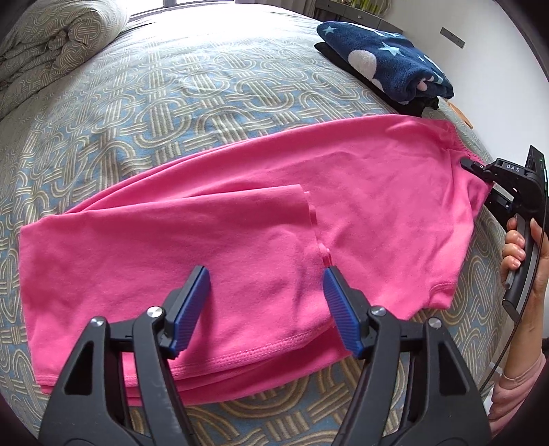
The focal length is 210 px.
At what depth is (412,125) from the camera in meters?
0.21

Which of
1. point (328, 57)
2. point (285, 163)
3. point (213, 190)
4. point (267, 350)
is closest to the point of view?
point (267, 350)

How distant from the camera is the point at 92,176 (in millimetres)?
153

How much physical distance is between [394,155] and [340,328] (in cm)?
19.8

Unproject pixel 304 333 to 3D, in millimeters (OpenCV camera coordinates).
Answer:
(21, 62, 100)

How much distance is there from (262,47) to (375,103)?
0.790ft

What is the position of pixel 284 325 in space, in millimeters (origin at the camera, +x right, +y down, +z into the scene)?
(10, 58, 103)

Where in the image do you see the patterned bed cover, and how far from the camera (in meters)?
[172, 103], 0.204 meters

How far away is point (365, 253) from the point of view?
5.55 inches

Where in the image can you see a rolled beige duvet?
(58, 45)

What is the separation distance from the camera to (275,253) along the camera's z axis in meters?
0.12

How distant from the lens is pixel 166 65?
256mm

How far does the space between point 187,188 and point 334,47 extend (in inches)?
15.41

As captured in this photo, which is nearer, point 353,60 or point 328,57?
point 353,60

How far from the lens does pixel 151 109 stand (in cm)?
19.8

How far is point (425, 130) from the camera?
219 mm

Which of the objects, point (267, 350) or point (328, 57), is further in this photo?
point (328, 57)

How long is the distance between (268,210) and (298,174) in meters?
0.05

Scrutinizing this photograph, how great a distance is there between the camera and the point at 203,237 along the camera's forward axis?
12.6 cm
